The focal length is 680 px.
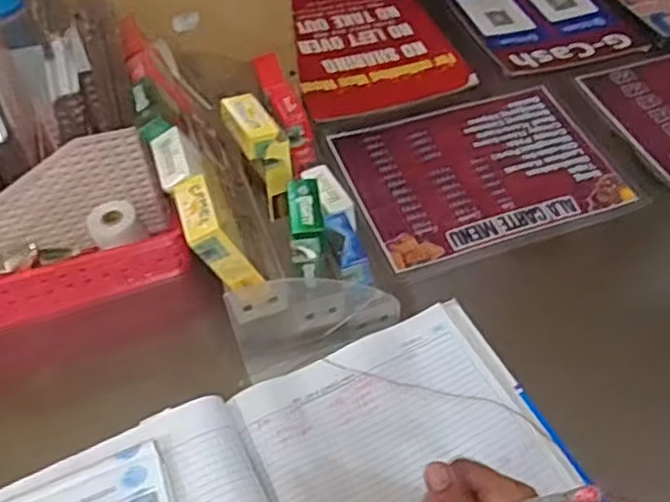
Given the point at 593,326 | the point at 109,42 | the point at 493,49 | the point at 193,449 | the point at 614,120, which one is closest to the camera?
the point at 193,449

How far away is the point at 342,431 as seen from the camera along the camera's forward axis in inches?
20.40

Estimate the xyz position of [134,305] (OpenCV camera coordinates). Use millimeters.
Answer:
(-182, 52, 659)

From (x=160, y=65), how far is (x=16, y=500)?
364 millimetres

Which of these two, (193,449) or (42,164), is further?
(42,164)

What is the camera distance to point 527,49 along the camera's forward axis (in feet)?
2.835

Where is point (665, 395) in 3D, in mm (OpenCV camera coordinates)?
(311, 136, 593)

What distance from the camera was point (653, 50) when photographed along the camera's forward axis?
2.876ft

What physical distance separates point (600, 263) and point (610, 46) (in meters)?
0.407

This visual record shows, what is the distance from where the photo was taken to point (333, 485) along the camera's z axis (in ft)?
1.588

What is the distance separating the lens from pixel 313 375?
1.815ft

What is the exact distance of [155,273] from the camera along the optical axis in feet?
2.116

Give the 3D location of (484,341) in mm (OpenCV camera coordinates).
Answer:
(132, 79, 574)

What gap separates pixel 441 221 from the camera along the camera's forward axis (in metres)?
0.679

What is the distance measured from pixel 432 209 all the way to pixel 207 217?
0.954ft

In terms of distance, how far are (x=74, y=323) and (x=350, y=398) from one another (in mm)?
271

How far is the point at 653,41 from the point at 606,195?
12.70 inches

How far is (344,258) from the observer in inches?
20.75

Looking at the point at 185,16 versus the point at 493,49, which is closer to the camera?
the point at 185,16

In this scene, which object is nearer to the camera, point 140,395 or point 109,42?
point 109,42

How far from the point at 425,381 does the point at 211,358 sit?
0.222m

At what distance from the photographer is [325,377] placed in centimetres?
55.3

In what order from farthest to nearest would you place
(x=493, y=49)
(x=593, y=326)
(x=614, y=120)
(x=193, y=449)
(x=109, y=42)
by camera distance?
(x=493, y=49), (x=614, y=120), (x=593, y=326), (x=109, y=42), (x=193, y=449)
